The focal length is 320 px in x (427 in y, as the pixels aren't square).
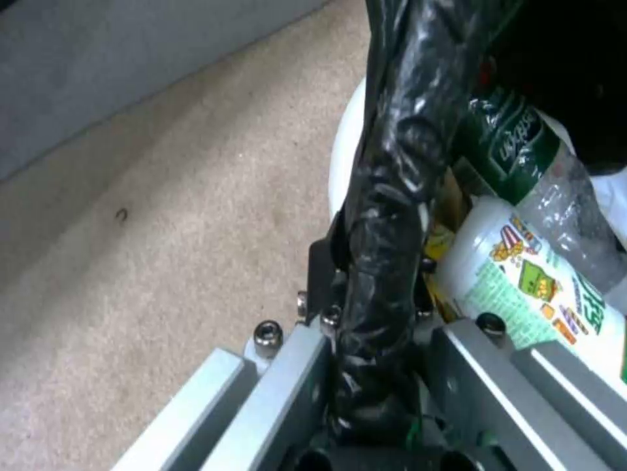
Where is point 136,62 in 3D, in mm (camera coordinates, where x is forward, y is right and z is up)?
(429, -239, 180)

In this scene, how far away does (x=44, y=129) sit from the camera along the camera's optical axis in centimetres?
44.4

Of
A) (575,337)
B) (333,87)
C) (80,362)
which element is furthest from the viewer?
(333,87)

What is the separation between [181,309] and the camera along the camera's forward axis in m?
0.38

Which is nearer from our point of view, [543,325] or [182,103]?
[543,325]

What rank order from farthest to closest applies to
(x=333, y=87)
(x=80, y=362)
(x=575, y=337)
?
(x=333, y=87) → (x=80, y=362) → (x=575, y=337)

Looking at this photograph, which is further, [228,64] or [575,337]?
[228,64]

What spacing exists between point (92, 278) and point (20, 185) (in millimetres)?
187

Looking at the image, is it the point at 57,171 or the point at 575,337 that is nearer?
the point at 575,337

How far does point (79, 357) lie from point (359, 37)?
49.9cm

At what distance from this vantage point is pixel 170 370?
358 mm

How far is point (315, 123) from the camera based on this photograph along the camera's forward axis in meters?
0.44

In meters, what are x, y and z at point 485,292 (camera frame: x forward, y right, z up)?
(0.161, 0.088, -0.020)

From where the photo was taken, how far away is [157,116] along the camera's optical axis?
1.547 ft

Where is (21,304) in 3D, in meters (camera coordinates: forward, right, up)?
(0.406, -0.376, -0.063)

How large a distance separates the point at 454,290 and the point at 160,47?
1.435ft

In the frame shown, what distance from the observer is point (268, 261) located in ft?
1.26

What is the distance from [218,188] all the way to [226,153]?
4.2 cm

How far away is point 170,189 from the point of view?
43.1cm

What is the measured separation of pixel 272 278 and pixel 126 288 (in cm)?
18.3

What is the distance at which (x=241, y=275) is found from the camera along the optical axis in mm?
382

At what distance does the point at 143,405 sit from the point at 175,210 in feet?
0.59

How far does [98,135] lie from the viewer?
472 mm
